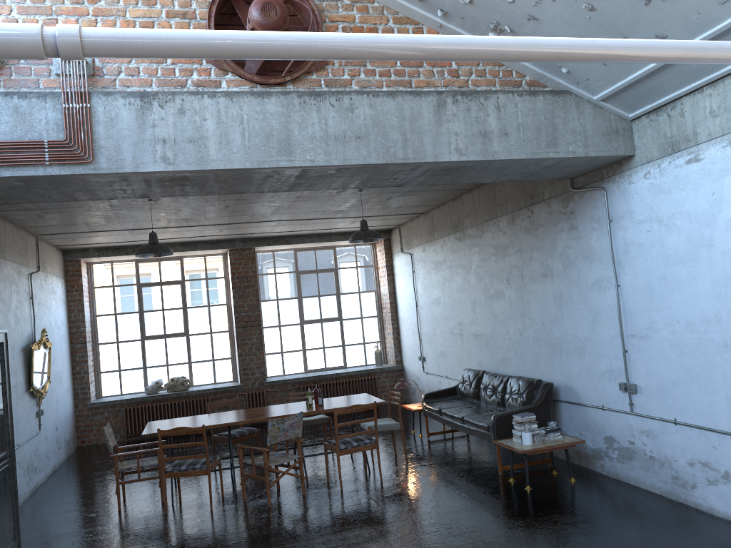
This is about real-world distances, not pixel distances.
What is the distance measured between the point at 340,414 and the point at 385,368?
638 cm

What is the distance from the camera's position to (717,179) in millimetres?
5391

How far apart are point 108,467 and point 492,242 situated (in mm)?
7089

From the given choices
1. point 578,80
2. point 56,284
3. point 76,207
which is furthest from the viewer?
point 56,284

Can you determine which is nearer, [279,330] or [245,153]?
[245,153]

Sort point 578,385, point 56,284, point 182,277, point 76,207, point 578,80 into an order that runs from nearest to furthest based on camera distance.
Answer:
point 578,80
point 578,385
point 76,207
point 56,284
point 182,277

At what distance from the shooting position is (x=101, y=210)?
29.5ft

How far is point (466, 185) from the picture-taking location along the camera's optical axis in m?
9.73

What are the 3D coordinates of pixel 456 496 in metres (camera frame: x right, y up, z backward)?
(1.00, -2.45, -6.97)

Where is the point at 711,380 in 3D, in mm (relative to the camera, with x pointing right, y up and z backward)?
(3073, -948, -5625)

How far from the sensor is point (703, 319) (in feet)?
18.6

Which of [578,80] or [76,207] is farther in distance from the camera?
[76,207]

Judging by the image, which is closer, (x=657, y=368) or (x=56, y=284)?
(x=657, y=368)

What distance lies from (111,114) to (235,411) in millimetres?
5001

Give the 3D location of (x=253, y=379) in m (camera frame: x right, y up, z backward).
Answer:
(-2.36, -2.24, -13.38)

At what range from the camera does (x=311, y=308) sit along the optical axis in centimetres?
1461

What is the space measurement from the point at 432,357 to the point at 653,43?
10.1 metres

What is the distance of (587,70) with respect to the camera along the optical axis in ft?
19.1

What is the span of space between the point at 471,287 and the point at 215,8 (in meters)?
6.30

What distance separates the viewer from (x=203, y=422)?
8153 mm

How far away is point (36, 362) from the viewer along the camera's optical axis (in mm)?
9530

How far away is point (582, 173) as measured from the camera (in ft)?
23.2

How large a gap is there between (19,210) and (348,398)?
5.13 meters
